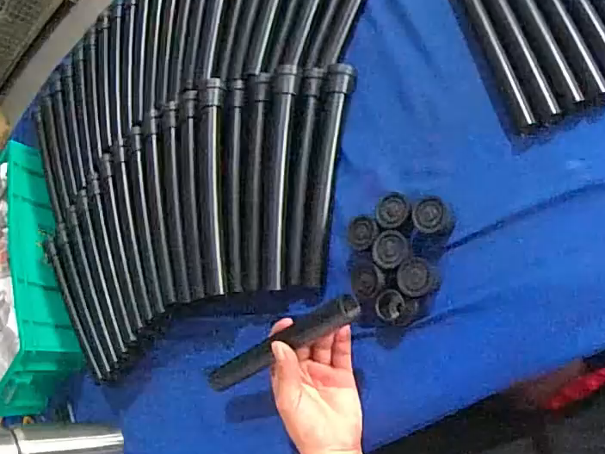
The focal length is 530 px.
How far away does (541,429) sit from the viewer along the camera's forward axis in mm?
472

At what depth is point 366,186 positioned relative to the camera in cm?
54.3

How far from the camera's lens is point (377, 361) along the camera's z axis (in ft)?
1.631

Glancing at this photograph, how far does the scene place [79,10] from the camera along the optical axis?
8.887ft

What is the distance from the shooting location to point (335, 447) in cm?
46.4

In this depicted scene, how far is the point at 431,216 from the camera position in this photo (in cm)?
46.8
